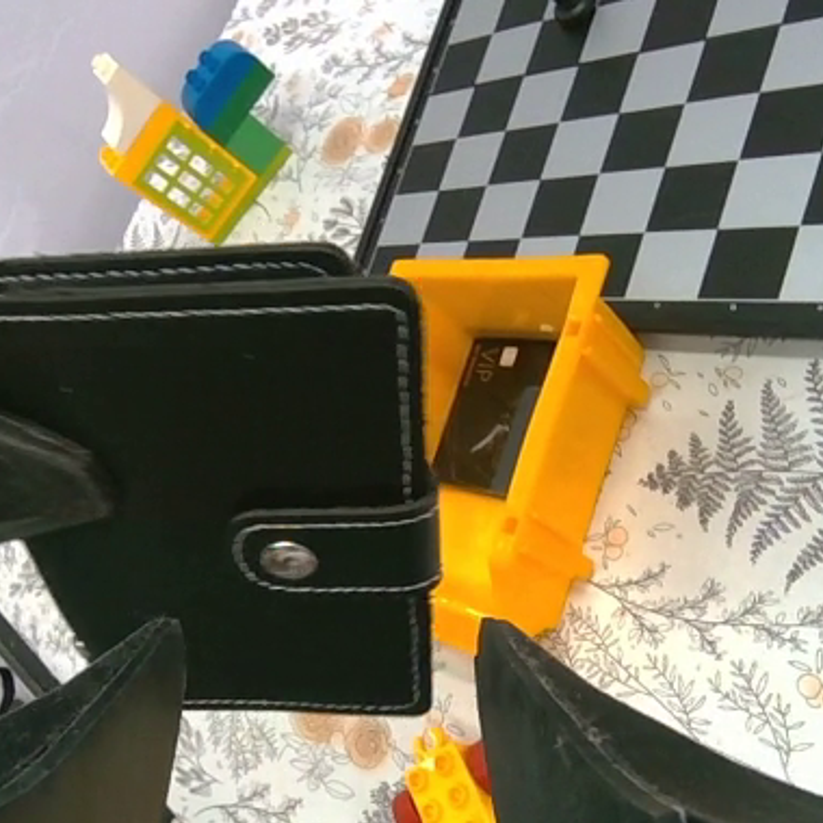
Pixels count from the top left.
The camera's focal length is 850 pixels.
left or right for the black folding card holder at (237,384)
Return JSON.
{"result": "left"}

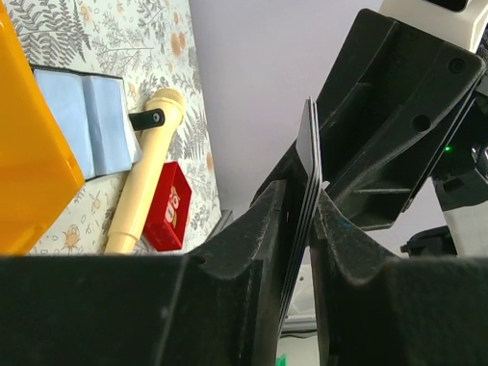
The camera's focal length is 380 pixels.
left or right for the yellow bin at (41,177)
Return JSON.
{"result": "left"}

